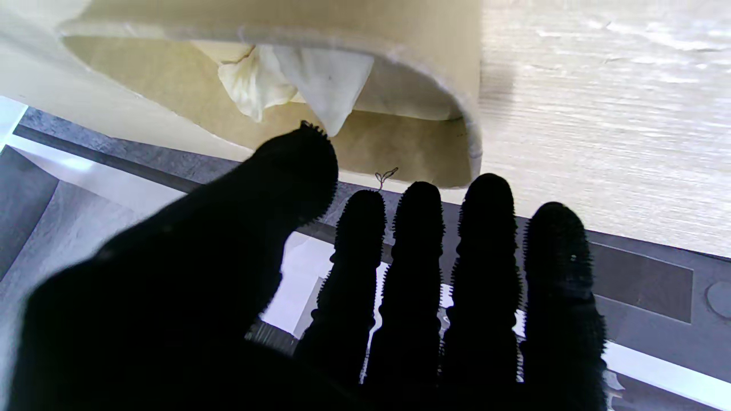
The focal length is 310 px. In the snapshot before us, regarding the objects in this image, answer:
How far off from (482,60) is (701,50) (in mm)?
62

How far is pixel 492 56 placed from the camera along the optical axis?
0.375 feet

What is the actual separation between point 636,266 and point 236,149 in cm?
46.0

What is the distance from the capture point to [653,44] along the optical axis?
91 millimetres

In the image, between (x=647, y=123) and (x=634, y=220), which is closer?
(x=647, y=123)

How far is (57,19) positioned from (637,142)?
1.038ft

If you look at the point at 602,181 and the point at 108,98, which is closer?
the point at 602,181

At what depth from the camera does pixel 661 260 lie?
31.1cm

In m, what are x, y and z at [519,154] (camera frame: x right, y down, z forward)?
(0.087, -0.032, 0.183)

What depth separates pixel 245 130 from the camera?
20.5 centimetres

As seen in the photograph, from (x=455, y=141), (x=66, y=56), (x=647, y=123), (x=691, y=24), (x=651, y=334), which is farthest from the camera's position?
(x=651, y=334)

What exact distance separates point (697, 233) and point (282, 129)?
307 millimetres

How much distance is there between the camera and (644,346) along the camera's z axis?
306 mm

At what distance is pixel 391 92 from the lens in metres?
0.157

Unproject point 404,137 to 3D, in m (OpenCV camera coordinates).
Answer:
(0.019, -0.041, 0.178)

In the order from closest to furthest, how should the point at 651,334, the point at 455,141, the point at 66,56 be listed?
the point at 455,141 → the point at 66,56 → the point at 651,334

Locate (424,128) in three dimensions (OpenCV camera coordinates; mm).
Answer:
(29, -45, 174)

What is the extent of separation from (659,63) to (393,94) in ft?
0.333

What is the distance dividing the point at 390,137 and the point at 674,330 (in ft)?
1.156

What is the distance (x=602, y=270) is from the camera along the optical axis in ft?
1.085

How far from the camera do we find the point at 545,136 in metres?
0.157

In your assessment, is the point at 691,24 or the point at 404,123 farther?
the point at 404,123

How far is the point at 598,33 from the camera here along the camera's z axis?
93 millimetres
